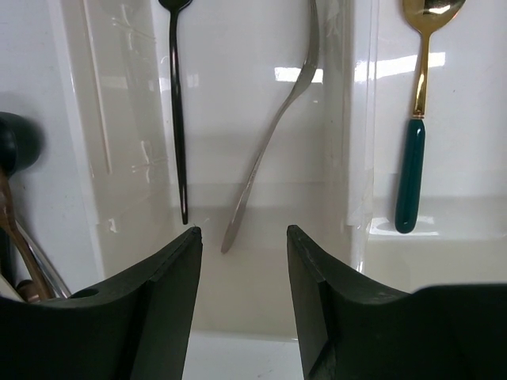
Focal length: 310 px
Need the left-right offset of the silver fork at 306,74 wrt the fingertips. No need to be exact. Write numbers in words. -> Right by forty-two millimetres.
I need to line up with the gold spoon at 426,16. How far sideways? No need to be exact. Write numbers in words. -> Right by one hundred ten millimetres.
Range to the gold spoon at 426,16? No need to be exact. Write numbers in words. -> One hundred eighty-nine millimetres.
